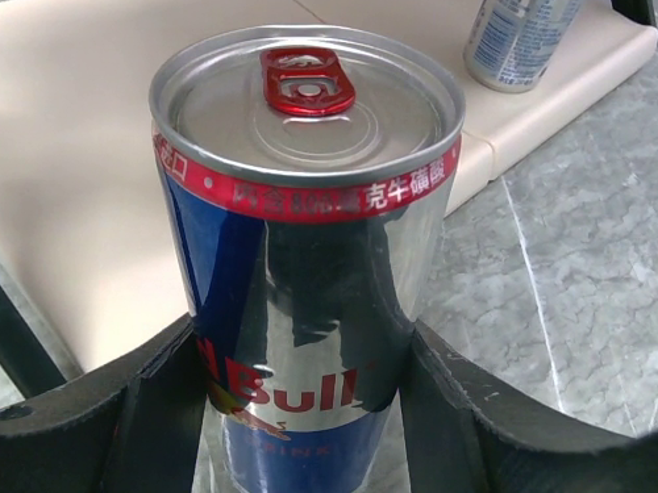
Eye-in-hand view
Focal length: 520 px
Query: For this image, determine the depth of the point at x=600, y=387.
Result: 0.241 meters.
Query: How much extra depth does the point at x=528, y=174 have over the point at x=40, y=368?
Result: 0.156 meters.
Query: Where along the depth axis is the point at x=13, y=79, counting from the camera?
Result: 0.259 meters.
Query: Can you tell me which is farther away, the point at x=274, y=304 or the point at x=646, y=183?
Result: The point at x=646, y=183.
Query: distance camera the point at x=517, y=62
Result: 0.310 meters.
